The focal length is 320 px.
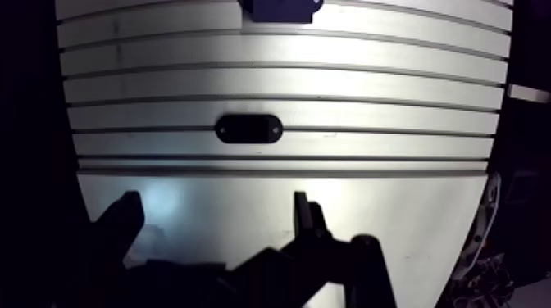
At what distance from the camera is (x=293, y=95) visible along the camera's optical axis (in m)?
0.47

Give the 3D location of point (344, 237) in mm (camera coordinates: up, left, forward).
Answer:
(-142, -137, 572)

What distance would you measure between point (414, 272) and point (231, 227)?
0.41 m

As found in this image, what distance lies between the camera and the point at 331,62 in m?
0.45

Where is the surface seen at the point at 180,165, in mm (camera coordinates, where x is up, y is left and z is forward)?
(-6, 155, 518)

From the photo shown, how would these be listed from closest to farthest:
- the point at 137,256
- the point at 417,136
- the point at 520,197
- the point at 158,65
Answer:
the point at 158,65 → the point at 417,136 → the point at 137,256 → the point at 520,197

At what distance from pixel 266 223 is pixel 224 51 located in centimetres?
30.2

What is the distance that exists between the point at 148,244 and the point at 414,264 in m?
0.56

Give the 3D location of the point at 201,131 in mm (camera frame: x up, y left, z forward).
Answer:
(50, 113, 493)

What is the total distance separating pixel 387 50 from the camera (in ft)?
1.43

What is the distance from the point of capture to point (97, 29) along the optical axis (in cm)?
41.6

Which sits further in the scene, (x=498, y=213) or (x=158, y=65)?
(x=498, y=213)

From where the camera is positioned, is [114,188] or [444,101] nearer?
[444,101]

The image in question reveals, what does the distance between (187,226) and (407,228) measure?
421 millimetres

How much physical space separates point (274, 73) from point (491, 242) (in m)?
2.26

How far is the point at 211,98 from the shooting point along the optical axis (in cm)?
47.4

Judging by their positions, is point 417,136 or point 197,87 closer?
point 197,87

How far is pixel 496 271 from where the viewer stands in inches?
66.78

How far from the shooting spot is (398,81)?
45.8 centimetres

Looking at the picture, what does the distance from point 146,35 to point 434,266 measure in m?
0.73

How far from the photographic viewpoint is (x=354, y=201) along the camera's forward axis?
539 millimetres

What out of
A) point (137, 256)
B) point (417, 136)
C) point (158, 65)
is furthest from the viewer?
point (137, 256)

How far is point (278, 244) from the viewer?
0.58 m
